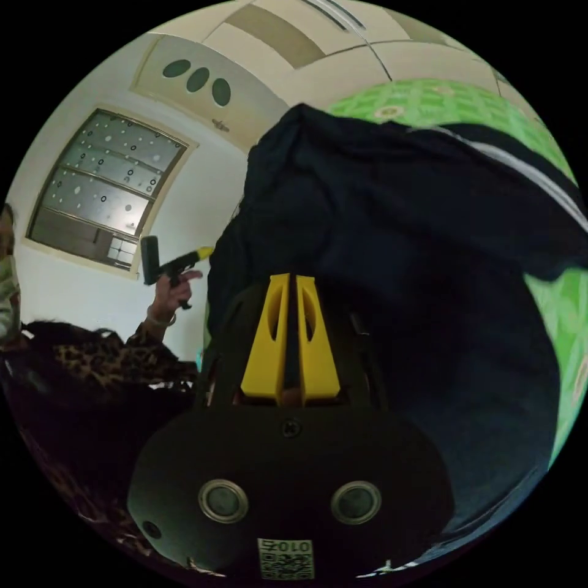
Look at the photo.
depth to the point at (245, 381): 0.06 metres
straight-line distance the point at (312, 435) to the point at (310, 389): 0.02 metres
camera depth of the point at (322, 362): 0.07 metres
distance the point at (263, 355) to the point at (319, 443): 0.04 metres
